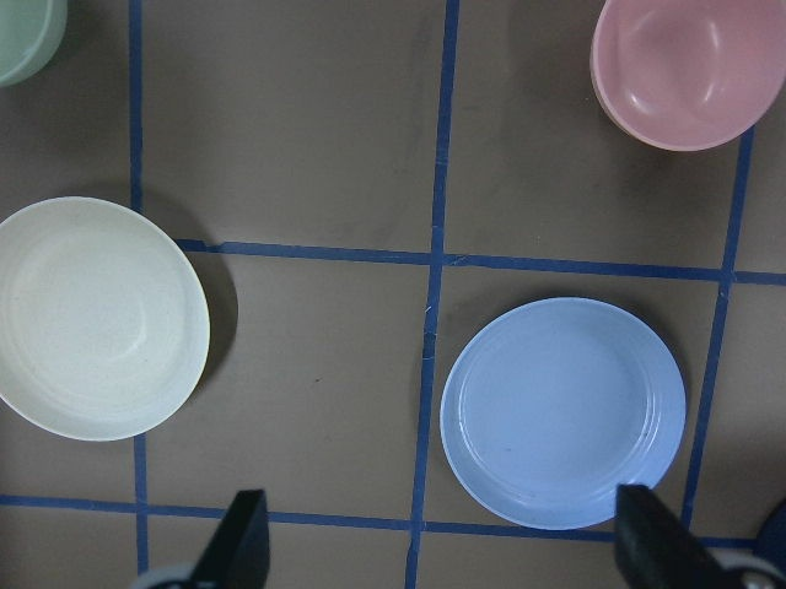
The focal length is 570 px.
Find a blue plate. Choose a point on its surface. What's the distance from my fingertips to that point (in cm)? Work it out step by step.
Where the fingertips would meet: pixel (437, 499), depth ~ 16.0 cm
Blue plate: pixel (563, 399), depth ~ 48.8 cm
Forward = object depth - fingertip depth = 48.8 - 16.0 = 32.8 cm
Right of the fingertips ~ 13.1 cm
Down from the fingertips ~ 3.2 cm
Straight-line distance = sqrt(forward**2 + right**2 + down**2) = sqrt(32.8**2 + 13.1**2 + 3.2**2) = 35.5 cm
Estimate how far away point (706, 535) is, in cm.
51.1
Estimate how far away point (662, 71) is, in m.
0.434
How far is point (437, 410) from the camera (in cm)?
49.4
